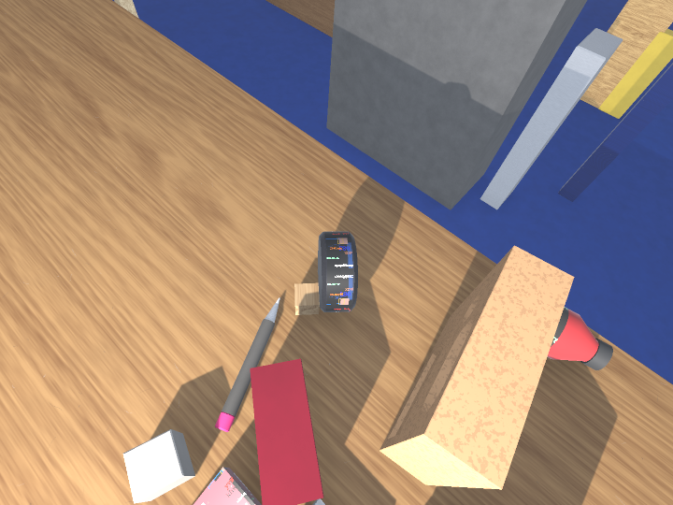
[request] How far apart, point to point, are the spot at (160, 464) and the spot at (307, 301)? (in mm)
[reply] 187
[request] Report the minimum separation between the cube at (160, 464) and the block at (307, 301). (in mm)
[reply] 152
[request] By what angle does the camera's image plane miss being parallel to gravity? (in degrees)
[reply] 58
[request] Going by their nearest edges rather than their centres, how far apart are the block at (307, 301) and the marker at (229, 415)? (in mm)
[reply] 17
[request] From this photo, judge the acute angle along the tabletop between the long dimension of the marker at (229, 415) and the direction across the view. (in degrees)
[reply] 72
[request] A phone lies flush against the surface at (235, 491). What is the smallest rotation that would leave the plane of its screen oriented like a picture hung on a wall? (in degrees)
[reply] 65
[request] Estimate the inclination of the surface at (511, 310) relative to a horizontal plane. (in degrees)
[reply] 0
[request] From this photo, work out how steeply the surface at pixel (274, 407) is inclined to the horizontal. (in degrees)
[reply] 0
